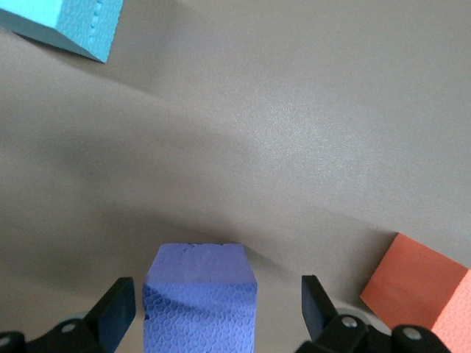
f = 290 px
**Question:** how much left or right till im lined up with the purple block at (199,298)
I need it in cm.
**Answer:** 0.9cm to the left

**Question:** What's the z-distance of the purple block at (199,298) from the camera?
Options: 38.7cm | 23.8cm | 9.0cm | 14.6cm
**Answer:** 14.6cm

